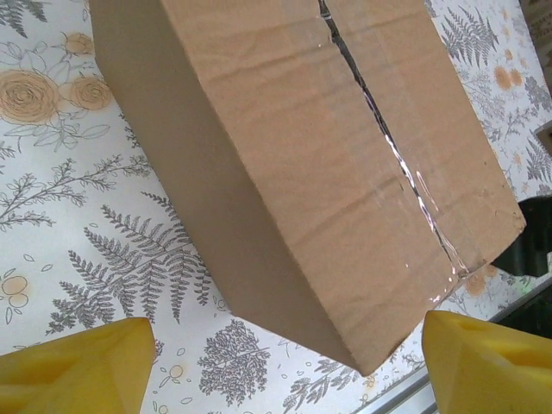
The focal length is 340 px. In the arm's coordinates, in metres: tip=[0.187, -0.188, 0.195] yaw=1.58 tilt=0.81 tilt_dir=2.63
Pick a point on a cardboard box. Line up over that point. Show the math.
Cardboard box: at (329, 246)
Spot straight below the gripper: (172, 303)
Error right in the picture ≈ 0.029 m
Error up in the picture ≈ 0.027 m
Picture right, in the arm's axes = (cos(yaw), sin(yaw)) = (cos(1.58), sin(1.58)) = (-0.009, 1.000)
Picture up, in the arm's axes = (-sin(yaw), cos(yaw)) = (-1.000, -0.009)
Move = error right × picture right + error up × picture up = 0.029 × (-0.009, 1.000) + 0.027 × (-1.000, -0.009) = (-0.027, 0.029) m
Target = tip + move = (0.187, -0.188) + (-0.027, 0.029) = (0.160, -0.159) m
Length of the move = √((-0.027)² + 0.029²) = 0.040 m
Already lined up (within 0.02 m)? 0.040 ≥ 0.02, so no
